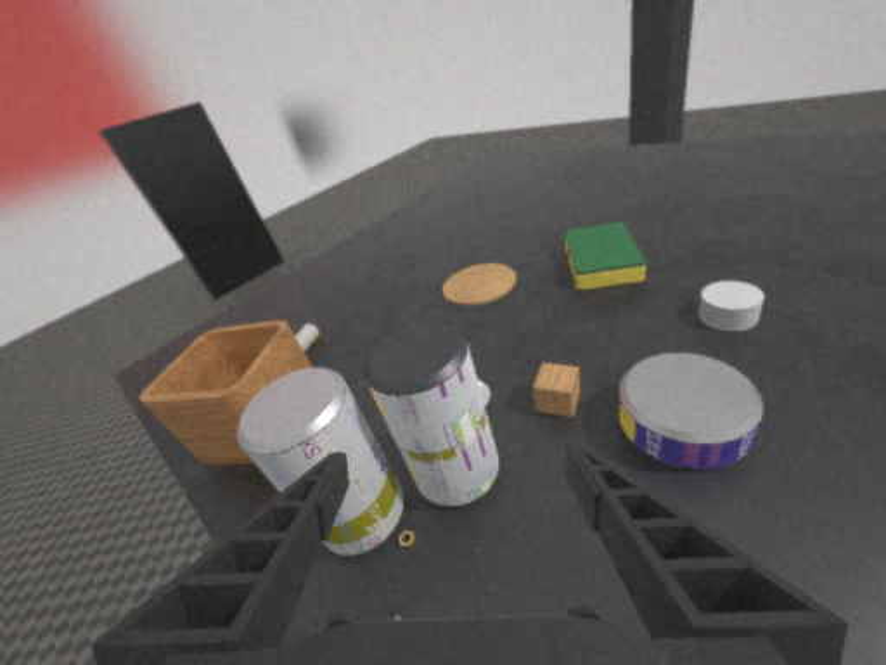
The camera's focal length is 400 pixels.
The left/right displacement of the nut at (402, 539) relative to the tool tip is 3.3 cm left.
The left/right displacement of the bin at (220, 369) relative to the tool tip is 24.5 cm left.
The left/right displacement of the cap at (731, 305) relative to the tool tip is 24.5 cm right.
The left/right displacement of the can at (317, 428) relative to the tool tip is 7.2 cm left.
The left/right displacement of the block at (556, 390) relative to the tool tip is 8.3 cm right.
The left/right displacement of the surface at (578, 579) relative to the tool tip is 7.4 cm right.
